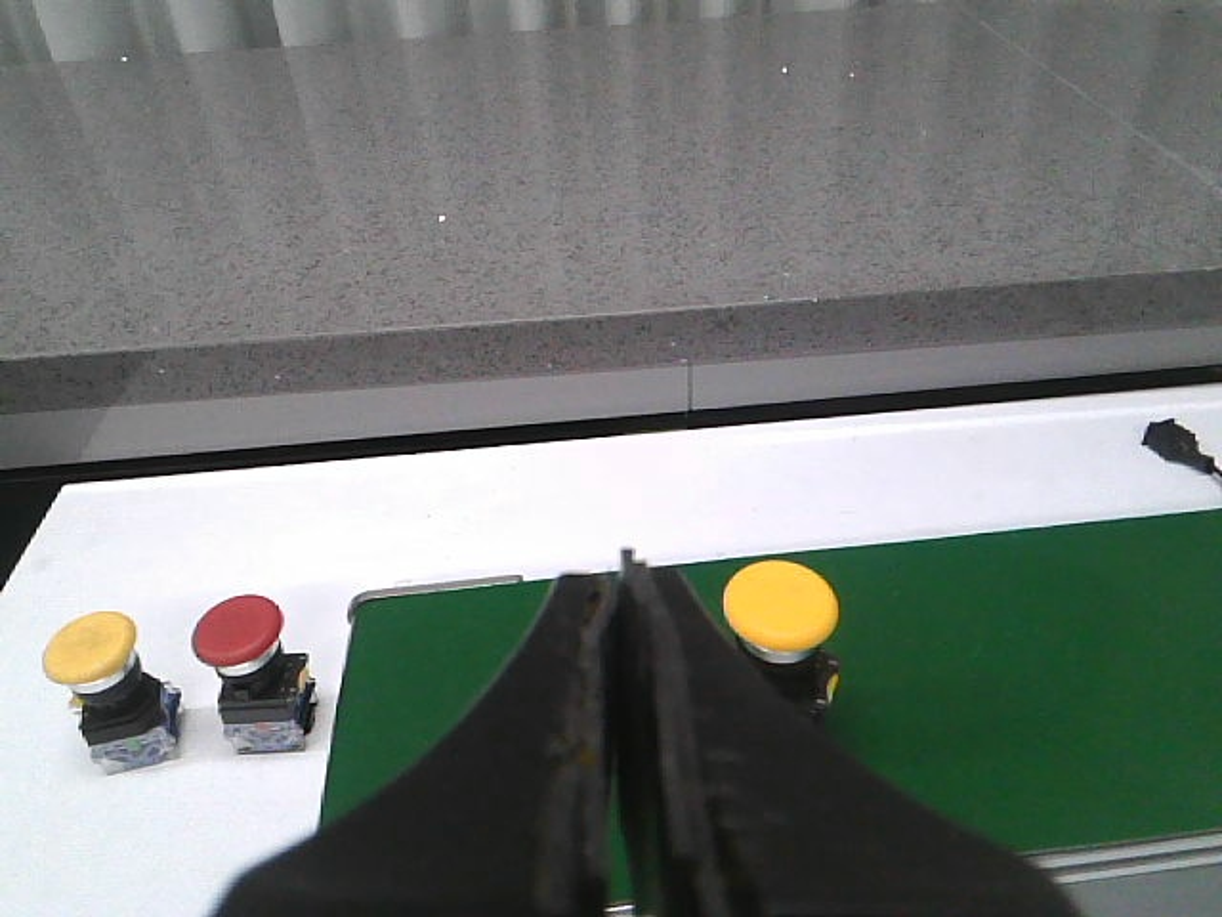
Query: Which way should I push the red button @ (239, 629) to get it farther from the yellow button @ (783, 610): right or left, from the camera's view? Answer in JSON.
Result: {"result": "left"}
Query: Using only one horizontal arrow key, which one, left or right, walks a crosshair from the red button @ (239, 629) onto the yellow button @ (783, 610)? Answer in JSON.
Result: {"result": "right"}
